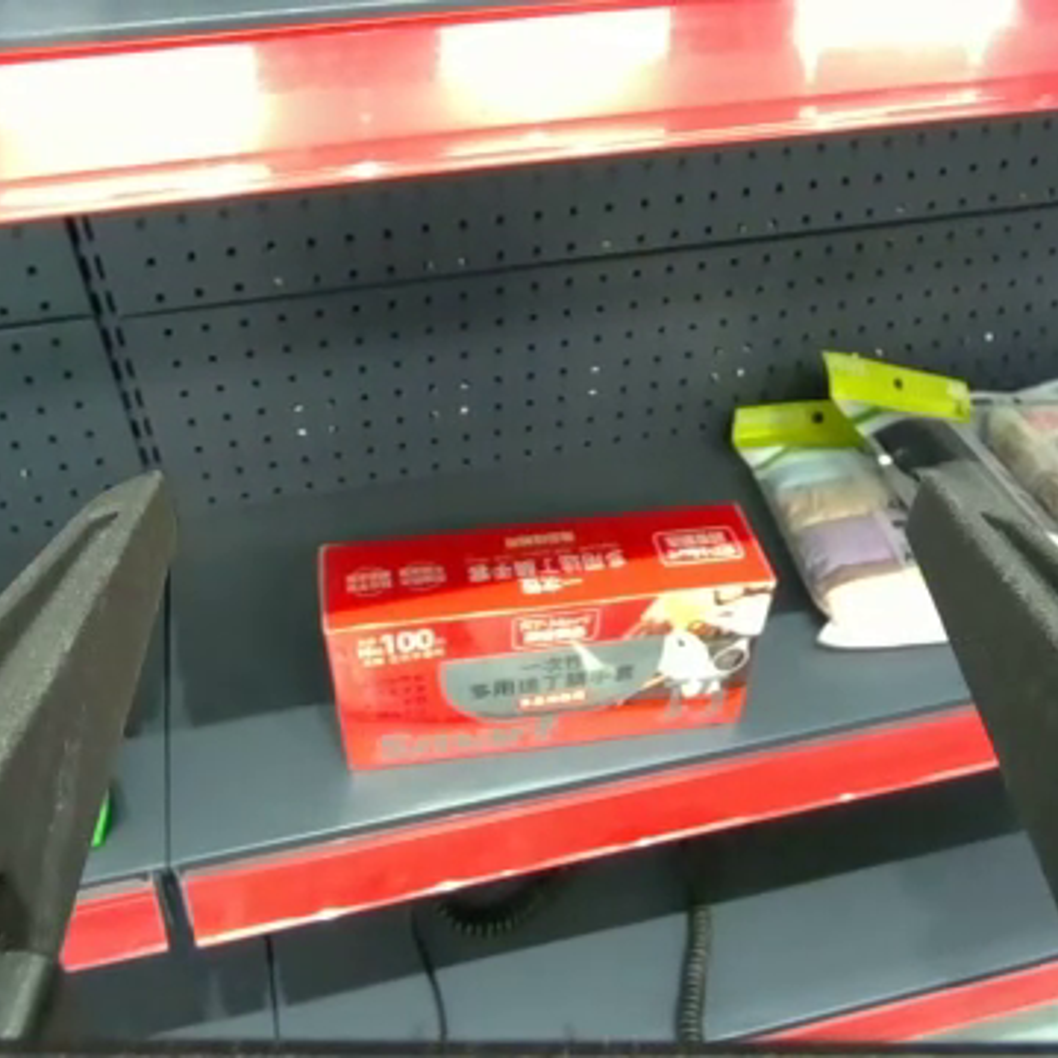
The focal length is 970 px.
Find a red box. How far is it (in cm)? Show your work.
Position in the image: (524, 636)
Edges: (330, 658), (765, 611)
Size in the image = √((765 − 330)² + (658 − 611)²) = 438 px
Actual size ≈ 23.4 cm
Depth = focal length × actual size / size in the image = 970 × 23.4 / 438 = 51.8 cm
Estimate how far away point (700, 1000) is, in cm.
85.2
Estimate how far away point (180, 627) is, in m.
0.666
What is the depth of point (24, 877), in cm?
8.5
